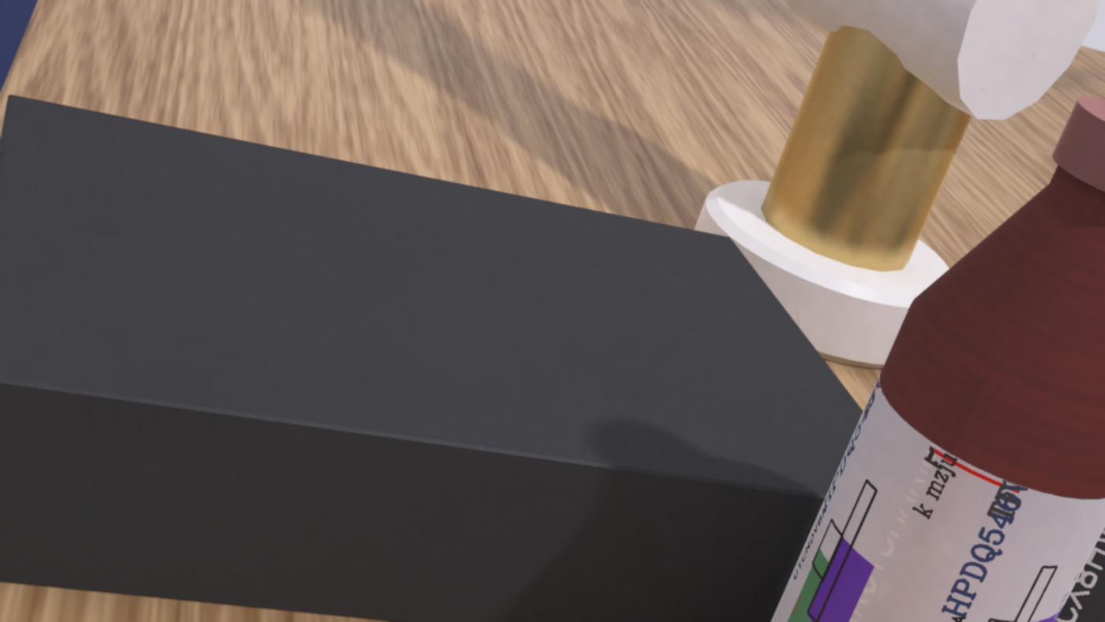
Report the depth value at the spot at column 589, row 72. ~96.3 centimetres
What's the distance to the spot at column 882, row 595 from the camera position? ~37.0 centimetres
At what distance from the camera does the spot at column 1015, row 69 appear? ~65.0 centimetres
